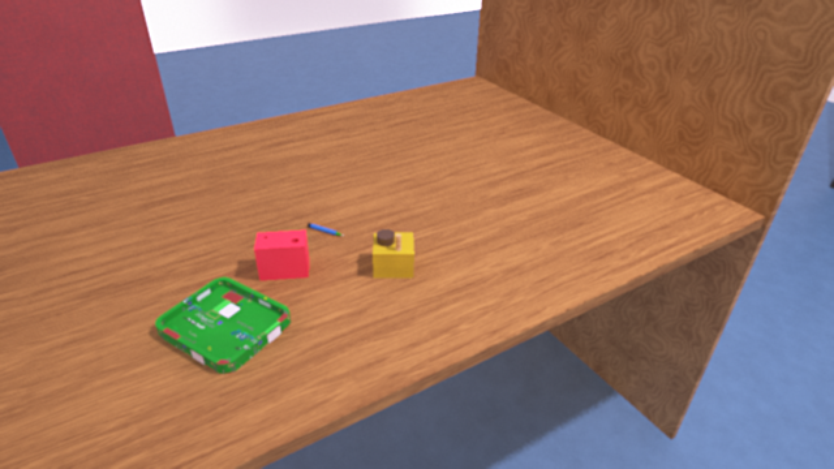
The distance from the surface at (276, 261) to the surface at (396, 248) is 22cm.
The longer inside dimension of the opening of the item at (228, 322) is 16cm.
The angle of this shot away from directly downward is 55 deg.
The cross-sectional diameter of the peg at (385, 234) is 3cm.
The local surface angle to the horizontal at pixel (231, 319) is 0 deg.
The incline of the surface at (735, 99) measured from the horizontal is 90 deg.
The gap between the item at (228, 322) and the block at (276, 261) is 4cm.
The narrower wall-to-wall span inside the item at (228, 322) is 13cm.
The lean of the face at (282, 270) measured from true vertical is 0 deg.
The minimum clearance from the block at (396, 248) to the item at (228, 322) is 17cm.
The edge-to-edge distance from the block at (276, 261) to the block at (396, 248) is 12cm.
